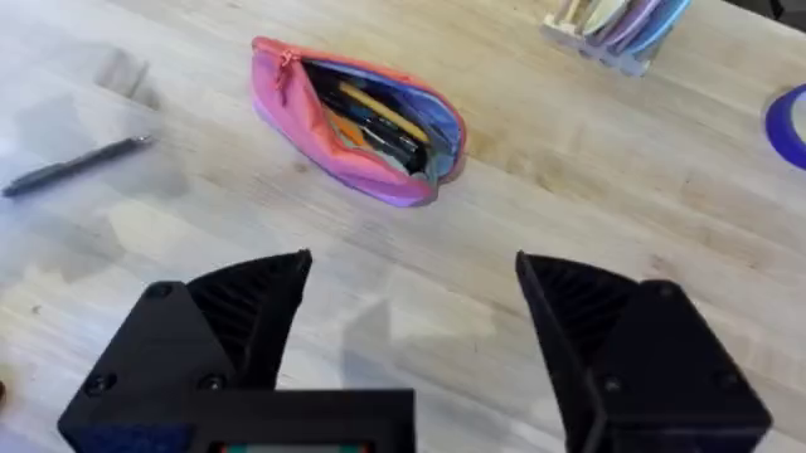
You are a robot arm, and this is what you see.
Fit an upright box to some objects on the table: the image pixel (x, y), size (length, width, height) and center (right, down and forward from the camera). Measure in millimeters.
- pink pencil case: [384, 134]; [210, 102, 93]; [-48, -91, 439] mm

